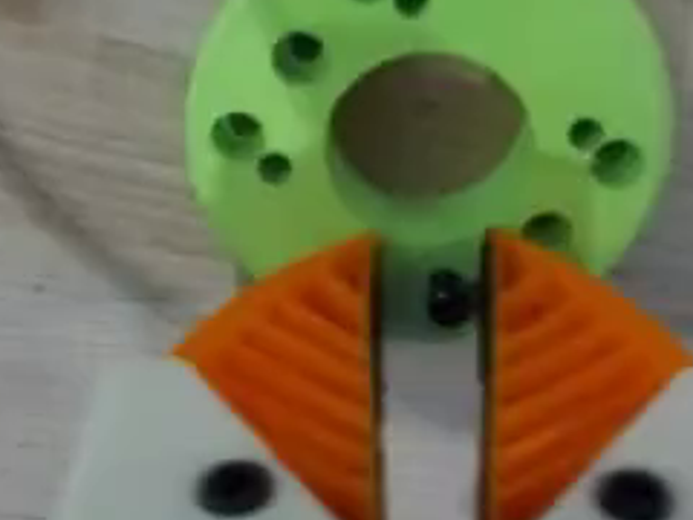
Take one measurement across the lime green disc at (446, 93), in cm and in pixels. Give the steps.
Real size ≈ 8.8 cm
Endpoints: (193, 177), (651, 26)
Size in the image = √((651 − 193)² + (177 − 26)²) = 482 px
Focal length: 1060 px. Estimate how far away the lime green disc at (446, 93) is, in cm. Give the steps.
Distance from the camera = focal length × real size ÷ size in the image = 1060 × 8.8 ÷ 482 = 19.4 cm
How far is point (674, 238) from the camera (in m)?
0.224
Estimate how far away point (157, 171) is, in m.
0.216
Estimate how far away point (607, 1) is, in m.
0.180
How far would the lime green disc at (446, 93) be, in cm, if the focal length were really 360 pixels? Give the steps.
Distance from the camera = focal length × real size ÷ size in the image = 360 × 8.8 ÷ 482 = 6.6 cm
